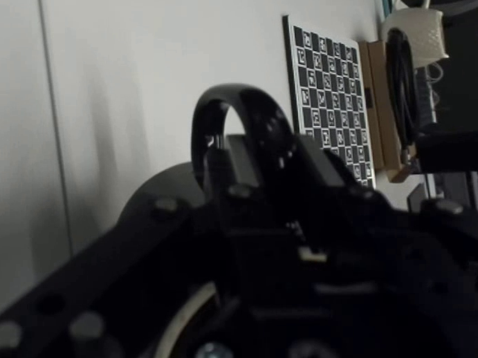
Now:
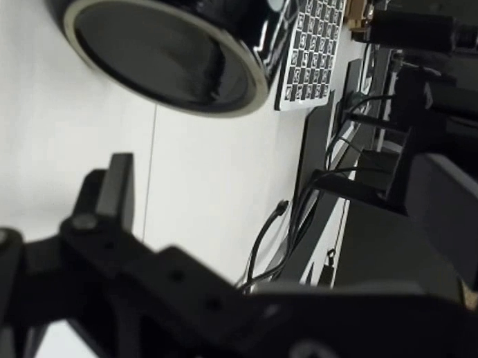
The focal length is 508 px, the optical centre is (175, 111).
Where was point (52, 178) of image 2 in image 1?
out of view
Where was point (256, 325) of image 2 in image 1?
on the gripper
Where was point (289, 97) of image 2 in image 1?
hidden
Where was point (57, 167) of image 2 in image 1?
out of view
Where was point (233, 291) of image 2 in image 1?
on the gripper
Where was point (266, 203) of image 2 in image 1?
out of view
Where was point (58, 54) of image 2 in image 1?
out of view
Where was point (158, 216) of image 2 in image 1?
out of view
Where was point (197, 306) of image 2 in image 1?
on the gripper
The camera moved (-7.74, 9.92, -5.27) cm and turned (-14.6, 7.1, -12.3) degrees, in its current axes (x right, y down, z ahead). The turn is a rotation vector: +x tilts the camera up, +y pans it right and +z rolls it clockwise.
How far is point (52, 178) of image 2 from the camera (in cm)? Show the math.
Match in image 1: out of view, so can't triangulate
Depth by eye: about 22.2 cm
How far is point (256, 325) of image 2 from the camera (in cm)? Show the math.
Match in image 1: it moves with the camera, so can't triangulate
Depth by eye: about 7.8 cm
